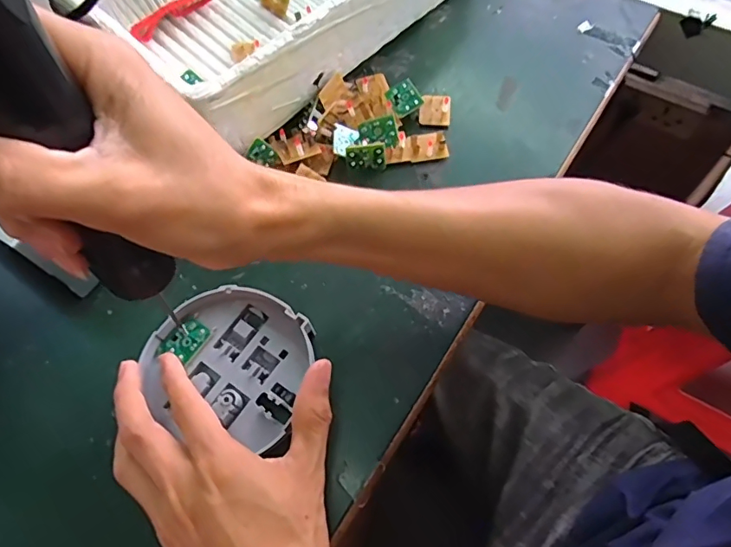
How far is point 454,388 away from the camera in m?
0.539

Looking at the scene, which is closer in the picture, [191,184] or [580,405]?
[191,184]

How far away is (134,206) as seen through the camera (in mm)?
165

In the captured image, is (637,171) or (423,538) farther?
(423,538)

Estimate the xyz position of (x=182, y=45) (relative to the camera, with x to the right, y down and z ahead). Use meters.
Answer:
(-0.151, -0.189, 0.413)

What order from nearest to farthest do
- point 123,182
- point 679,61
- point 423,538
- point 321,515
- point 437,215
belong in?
point 123,182 → point 437,215 → point 321,515 → point 679,61 → point 423,538

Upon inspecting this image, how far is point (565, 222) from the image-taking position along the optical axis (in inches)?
9.69

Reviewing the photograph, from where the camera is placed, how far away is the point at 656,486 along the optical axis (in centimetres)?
43.6

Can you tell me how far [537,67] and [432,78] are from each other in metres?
0.090

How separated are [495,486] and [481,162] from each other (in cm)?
31.5

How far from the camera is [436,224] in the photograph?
0.766 feet

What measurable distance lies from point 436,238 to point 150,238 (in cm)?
12.5

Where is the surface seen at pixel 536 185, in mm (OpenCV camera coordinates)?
(89, -46, 261)

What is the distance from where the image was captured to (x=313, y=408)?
272 millimetres

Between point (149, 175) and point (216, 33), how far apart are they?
30.7 cm

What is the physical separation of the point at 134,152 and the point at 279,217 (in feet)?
0.191

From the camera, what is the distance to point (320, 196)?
214 mm

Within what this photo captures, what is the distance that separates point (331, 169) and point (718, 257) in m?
0.255

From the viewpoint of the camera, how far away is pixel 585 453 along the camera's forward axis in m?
0.474

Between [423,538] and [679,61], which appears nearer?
[679,61]

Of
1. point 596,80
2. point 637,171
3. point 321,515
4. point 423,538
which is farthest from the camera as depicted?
point 423,538

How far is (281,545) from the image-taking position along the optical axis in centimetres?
23.6

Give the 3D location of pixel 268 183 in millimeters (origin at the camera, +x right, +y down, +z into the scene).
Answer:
(-40, -37, 206)
